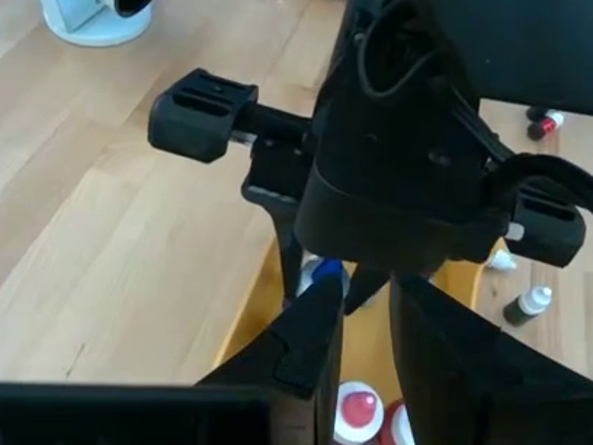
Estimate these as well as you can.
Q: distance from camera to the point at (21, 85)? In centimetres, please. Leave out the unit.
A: 43.2
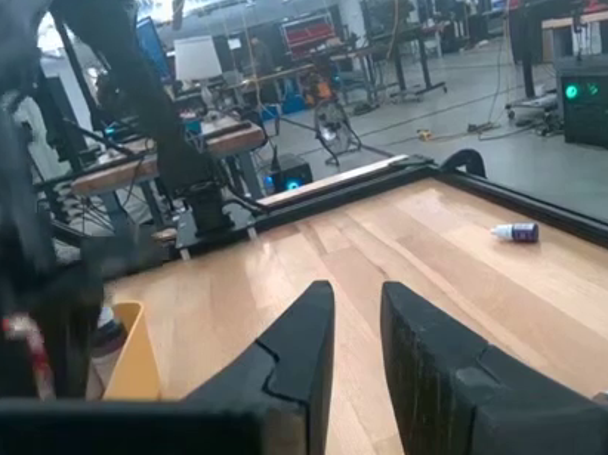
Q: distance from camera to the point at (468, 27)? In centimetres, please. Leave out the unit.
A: 448.9
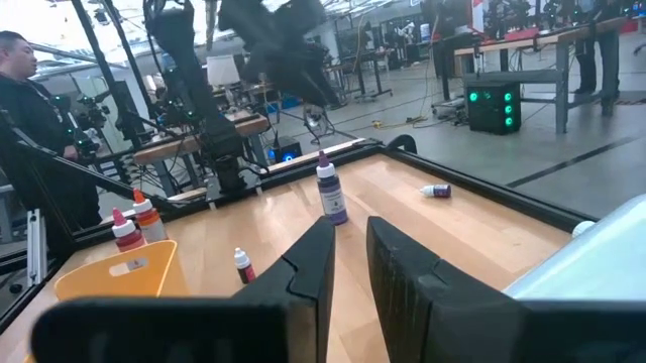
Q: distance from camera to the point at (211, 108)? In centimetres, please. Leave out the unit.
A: 69.1
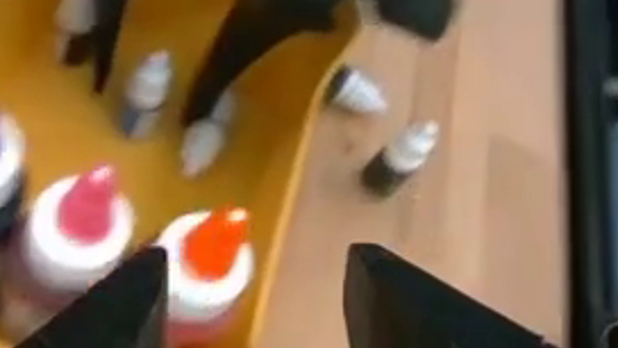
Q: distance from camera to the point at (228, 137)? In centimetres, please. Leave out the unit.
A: 34.1
